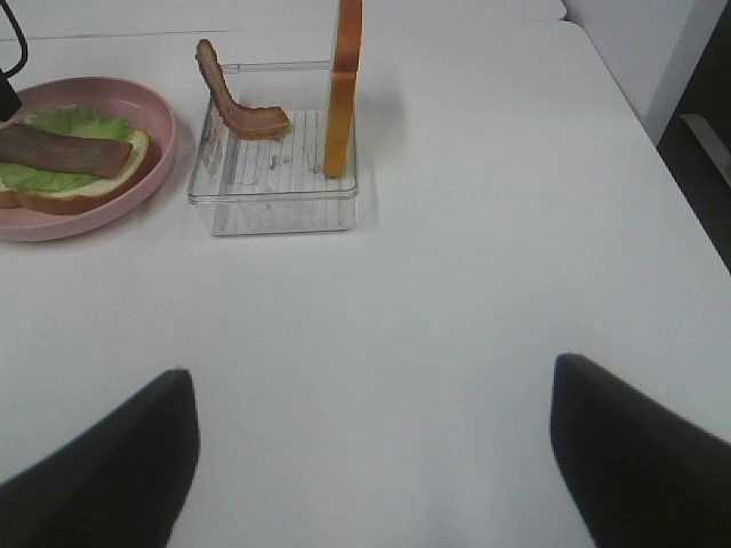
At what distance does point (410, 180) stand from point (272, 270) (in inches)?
6.01

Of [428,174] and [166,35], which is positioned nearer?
[428,174]

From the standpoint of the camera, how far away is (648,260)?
45.0 centimetres

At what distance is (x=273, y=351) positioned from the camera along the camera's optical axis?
0.40 meters

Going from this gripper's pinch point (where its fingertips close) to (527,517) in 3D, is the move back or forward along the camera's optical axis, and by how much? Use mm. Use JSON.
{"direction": "forward", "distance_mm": 207}

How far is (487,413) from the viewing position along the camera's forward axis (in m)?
0.37

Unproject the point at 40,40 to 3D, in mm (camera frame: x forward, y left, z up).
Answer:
(679, 383, 251)

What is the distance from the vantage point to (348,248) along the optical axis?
18.25 inches

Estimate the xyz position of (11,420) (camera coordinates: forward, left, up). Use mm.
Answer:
(371, 228, -108)

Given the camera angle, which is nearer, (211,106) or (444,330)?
(444,330)

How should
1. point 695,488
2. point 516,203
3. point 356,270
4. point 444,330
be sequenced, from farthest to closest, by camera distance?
point 516,203 → point 356,270 → point 444,330 → point 695,488

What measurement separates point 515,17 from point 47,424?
2.106 feet

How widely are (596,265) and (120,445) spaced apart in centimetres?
42.1

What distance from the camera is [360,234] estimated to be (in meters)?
0.47

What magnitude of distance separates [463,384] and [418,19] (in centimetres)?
48.8

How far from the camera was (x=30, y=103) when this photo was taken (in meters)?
0.56

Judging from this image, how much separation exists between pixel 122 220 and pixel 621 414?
0.47 metres

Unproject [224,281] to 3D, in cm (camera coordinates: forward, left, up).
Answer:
(44.3, 11.0, -2.2)

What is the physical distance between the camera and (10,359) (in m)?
0.40

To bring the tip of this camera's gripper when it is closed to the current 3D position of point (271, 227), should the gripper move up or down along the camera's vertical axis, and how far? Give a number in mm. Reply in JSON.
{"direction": "up", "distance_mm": 52}

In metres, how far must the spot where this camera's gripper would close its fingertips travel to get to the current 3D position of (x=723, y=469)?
0.07

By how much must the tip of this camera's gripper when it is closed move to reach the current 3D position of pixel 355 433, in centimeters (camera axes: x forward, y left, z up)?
(24.1, 0.7, -8.2)

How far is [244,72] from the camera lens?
22.01 inches

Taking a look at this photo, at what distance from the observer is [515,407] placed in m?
0.37

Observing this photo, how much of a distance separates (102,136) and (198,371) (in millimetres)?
258

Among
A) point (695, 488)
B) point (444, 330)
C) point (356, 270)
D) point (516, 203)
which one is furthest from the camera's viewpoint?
point (516, 203)

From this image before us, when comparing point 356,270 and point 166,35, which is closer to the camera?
point 356,270
